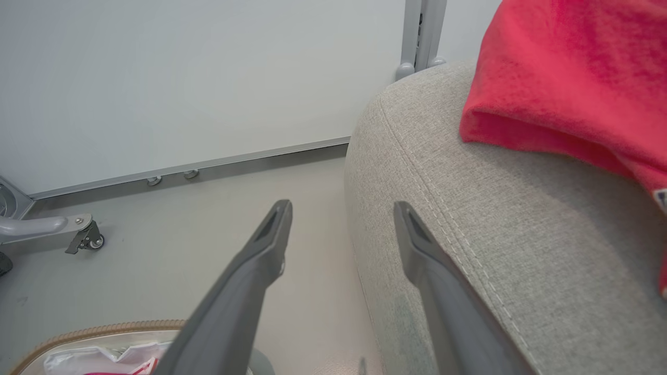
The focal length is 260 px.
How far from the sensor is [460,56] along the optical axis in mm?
540

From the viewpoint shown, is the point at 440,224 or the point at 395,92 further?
the point at 395,92

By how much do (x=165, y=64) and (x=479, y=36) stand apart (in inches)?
24.34

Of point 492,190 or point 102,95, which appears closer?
point 492,190

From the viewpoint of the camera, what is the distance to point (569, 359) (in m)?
0.100

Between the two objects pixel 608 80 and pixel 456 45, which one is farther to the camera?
pixel 456 45

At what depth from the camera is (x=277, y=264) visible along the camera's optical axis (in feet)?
0.288

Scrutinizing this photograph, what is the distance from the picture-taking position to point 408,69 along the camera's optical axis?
1.737 ft

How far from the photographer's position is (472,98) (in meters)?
0.162

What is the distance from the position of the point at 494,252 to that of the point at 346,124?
0.520 m

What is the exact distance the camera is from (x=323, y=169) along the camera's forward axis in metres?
0.680

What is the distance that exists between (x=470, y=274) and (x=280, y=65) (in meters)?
0.491

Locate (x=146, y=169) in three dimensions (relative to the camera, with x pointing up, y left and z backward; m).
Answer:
(0.044, 0.453, -0.615)

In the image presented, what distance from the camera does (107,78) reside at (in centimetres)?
45.8

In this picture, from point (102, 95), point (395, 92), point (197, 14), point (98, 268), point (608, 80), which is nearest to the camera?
point (608, 80)

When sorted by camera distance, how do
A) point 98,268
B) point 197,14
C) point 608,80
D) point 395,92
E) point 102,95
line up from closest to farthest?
1. point 608,80
2. point 395,92
3. point 197,14
4. point 102,95
5. point 98,268

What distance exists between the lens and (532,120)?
0.126m

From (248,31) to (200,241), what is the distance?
0.438 meters

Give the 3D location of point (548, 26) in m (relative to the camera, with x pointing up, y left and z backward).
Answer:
(0.093, -0.125, -0.140)

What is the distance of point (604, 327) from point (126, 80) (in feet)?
2.212

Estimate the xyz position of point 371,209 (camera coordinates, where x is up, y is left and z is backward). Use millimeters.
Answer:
(-20, -35, -231)

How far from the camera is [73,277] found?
531 millimetres

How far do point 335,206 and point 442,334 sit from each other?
20.88 inches
